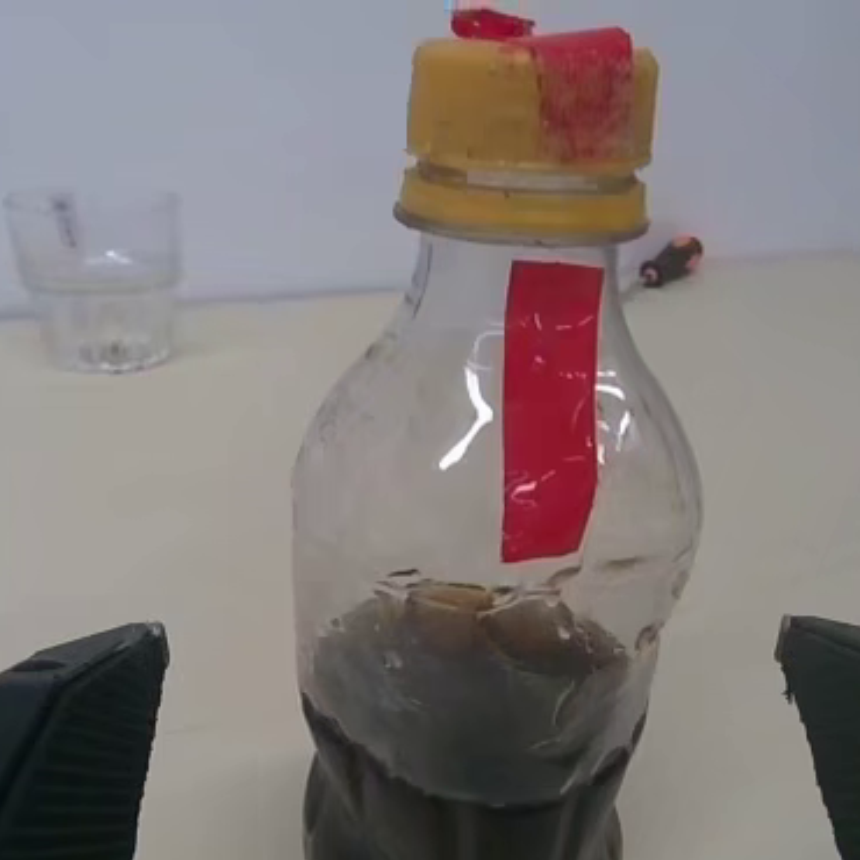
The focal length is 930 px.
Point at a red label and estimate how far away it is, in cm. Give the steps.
Position in the image: (554, 301)
Opposite edges: (545, 555), (555, 262)
Span in pixels = sqrt((555 - 545)^2 + (555 - 262)^2) = 293 px
Physical span ≈ 3.7 cm
Depth = focal length * physical span / span in pixels = 930 * 3.7 / 293 = 11.7 cm
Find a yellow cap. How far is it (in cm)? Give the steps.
Position in the image: (528, 129)
Opposite edges: (409, 128), (650, 139)
Span in pixels = sqrt((650 - 409)^2 + (139 - 128)^2) = 241 px
Physical span ≈ 2.9 cm
Depth = focal length * physical span / span in pixels = 930 * 2.9 / 241 = 11.2 cm
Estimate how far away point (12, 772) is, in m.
0.067
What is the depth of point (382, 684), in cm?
13.7
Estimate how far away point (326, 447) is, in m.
0.134
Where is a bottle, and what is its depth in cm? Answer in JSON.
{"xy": [496, 489], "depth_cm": 11.9}
